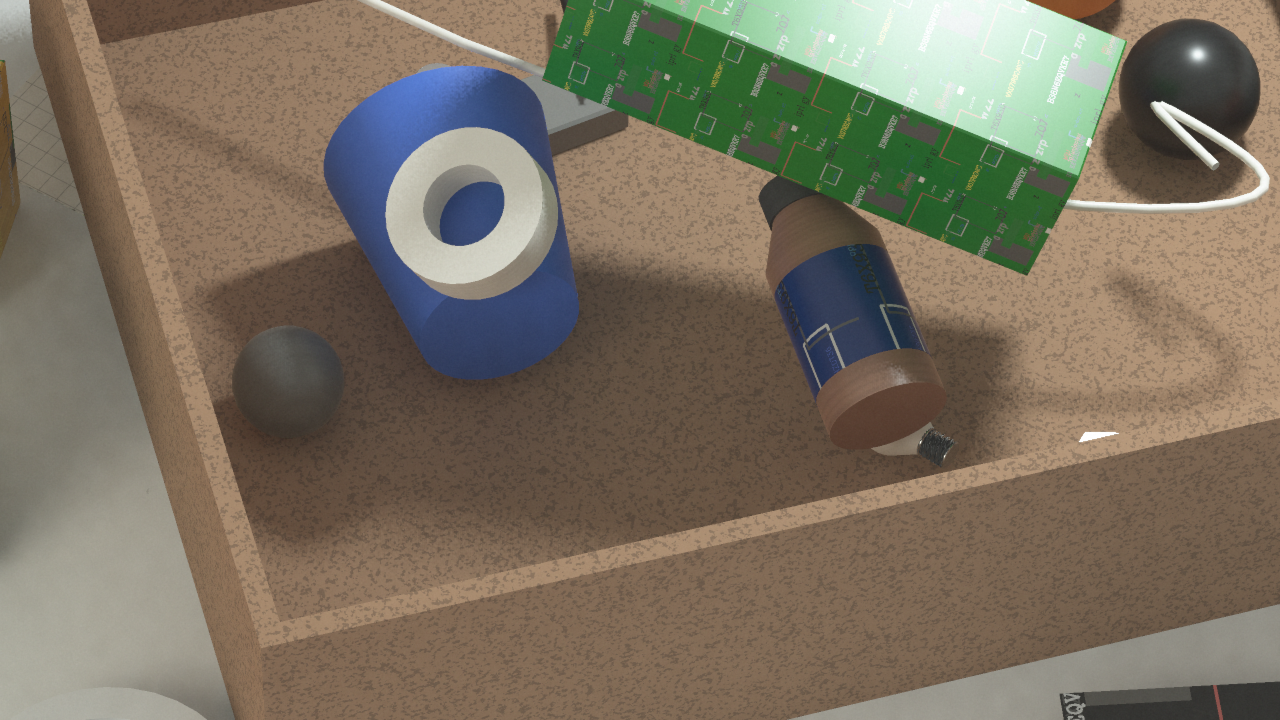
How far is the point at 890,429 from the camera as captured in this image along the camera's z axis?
1.788 m

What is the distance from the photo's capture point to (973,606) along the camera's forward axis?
1.726 m

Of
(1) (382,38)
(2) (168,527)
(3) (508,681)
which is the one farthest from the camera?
(1) (382,38)

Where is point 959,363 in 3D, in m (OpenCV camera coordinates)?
(0.125, 0.001, 1.852)

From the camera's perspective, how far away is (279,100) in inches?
75.84

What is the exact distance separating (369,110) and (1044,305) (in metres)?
0.278

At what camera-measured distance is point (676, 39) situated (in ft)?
5.712

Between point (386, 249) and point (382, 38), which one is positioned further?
point (382, 38)

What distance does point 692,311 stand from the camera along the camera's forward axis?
73.38 inches

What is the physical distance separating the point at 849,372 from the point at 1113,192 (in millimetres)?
198

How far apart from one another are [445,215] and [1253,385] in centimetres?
32.4

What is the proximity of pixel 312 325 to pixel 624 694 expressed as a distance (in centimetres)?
23.5

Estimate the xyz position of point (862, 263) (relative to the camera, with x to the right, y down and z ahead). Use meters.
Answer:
(0.084, -0.036, 1.783)

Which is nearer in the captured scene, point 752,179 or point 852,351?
point 852,351

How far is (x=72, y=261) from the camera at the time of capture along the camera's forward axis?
1.874m

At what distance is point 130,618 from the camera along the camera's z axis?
176.7 cm

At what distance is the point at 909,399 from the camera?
1771 millimetres
